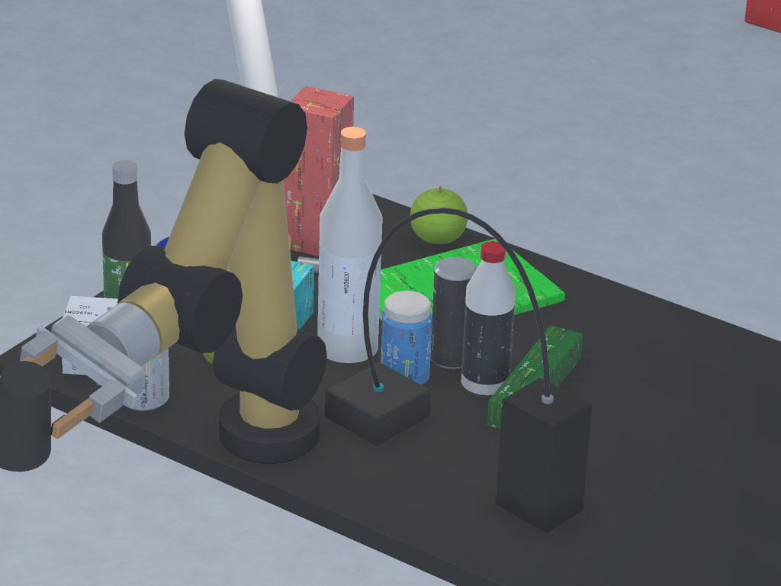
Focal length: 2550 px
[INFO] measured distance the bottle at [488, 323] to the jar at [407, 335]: 0.10 m
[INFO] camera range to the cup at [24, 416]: 2.53 m
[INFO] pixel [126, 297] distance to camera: 2.68 m
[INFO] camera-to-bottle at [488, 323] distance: 3.05 m
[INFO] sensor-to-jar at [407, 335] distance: 3.07 m
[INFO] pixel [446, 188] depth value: 4.83 m
